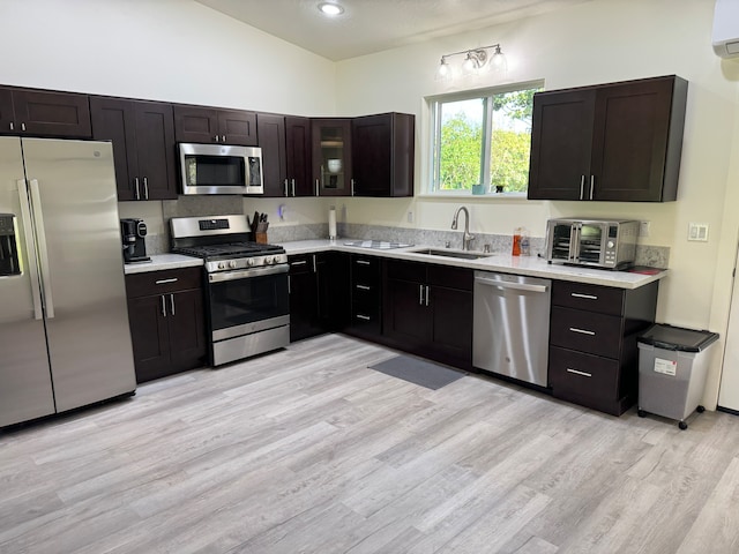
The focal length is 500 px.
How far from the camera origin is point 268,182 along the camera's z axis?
4652mm

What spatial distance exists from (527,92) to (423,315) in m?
2.02

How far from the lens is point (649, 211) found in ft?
11.3

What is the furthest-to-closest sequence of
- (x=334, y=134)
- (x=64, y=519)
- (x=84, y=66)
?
(x=334, y=134) → (x=84, y=66) → (x=64, y=519)

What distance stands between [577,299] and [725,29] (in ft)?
5.59

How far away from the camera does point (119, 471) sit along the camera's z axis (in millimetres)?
2650

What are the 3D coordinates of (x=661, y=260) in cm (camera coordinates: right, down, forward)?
(199, -11, 342)

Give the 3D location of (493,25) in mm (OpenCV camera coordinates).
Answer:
(1020, -2064, 4109)

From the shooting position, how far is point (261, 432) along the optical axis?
10.0ft

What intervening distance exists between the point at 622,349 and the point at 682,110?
1.57m

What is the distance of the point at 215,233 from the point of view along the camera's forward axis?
456 centimetres

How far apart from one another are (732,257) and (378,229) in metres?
3.09

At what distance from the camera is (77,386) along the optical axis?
3.26m

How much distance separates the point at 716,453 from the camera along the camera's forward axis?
2.78 metres

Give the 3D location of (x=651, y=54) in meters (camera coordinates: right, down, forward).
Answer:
(1.89, -1.48, 3.34)

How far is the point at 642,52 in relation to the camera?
3377 millimetres

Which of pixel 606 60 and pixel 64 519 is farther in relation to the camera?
pixel 606 60

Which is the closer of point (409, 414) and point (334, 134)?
point (409, 414)

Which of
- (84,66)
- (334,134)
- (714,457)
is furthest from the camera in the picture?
(334,134)

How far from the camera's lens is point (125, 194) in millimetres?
3764

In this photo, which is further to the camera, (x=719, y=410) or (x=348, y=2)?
(x=348, y=2)

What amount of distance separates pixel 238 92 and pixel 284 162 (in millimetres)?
773

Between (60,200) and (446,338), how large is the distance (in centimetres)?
287
